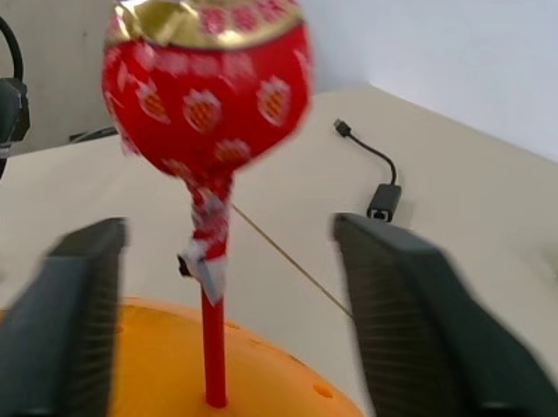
- From the camera, how far is point (450, 274)? Use a full sentence.
- Along the camera's viewing axis, point (450, 274) is 78 mm out.
- How far is point (306, 280) from where the picture was taken? Use a full sentence.
- The distance between the lens and point (306, 280) is 491 mm.
- delta depth point (340, 223) vs point (86, 282)? Use a full sentence.
- In this image, point (340, 223) is behind point (86, 282) by roughly 31 mm.
